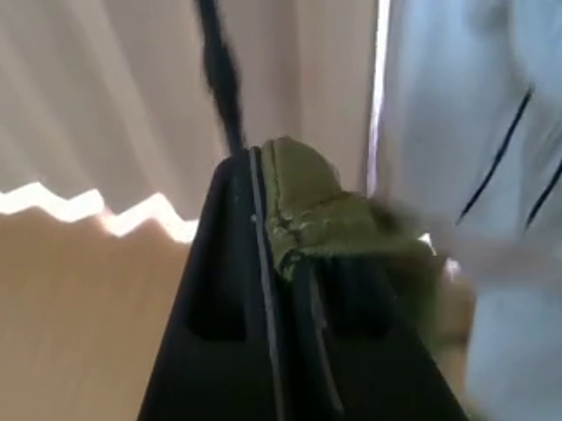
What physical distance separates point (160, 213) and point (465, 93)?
842 millimetres

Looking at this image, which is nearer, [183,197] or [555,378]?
[555,378]

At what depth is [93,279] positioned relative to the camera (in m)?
1.317

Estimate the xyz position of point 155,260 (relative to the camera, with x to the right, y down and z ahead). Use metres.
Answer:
(-0.300, 0.117, 1.325)

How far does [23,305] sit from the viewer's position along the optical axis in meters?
1.301

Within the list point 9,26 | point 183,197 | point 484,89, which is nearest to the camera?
point 484,89

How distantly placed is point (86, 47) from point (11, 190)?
63.6 centimetres

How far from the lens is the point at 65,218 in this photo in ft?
4.605

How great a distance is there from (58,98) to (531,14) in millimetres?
769

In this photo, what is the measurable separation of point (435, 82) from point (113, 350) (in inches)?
36.53

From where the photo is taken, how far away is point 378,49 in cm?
75.6

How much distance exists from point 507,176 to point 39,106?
782 mm

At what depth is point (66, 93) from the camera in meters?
0.919

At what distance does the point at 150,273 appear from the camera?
130.9 cm

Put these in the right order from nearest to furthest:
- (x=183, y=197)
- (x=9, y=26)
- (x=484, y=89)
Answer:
(x=484, y=89)
(x=9, y=26)
(x=183, y=197)

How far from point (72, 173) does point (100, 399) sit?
0.486m

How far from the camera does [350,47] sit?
76.0 centimetres

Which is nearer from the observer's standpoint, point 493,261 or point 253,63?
point 493,261

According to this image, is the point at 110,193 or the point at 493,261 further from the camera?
the point at 110,193

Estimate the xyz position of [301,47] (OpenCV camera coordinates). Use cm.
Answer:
(2.7, -22.3, 77.0)

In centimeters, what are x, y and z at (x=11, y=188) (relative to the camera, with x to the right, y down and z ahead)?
(-64.8, -5.2, 129.5)

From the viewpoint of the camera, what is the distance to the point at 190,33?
2.510ft

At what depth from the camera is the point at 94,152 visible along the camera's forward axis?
1068 millimetres
